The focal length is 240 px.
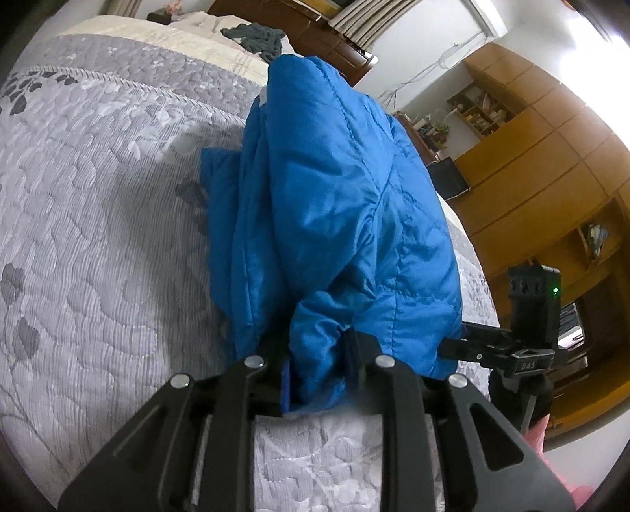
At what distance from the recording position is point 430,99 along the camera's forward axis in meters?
2.374

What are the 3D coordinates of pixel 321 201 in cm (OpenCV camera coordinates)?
(0.2, -2.6, 10.5)

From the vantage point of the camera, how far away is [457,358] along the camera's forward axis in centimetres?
17.0

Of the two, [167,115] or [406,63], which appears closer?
[167,115]

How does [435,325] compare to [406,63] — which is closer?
[435,325]

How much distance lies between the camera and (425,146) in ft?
6.944

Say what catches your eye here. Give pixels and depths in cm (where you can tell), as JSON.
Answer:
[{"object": "grey floral quilt", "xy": [98, 244]}, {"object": "bright blue quilted puffer jacket", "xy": [334, 220], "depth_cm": 10.4}]

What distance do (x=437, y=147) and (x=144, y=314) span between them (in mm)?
3329

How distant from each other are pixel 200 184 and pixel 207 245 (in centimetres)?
5.2

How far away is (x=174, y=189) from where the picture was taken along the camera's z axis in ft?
0.474

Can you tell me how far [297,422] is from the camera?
0.129m

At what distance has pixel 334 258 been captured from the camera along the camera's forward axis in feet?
0.334

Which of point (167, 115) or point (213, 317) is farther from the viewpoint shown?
point (167, 115)

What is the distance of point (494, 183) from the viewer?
58.89 inches

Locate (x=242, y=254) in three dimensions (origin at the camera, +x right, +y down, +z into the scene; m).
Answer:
(-0.034, -0.002, 0.107)

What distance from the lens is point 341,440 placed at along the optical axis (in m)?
0.139

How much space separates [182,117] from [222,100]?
7.6 cm

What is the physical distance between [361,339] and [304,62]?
0.516ft
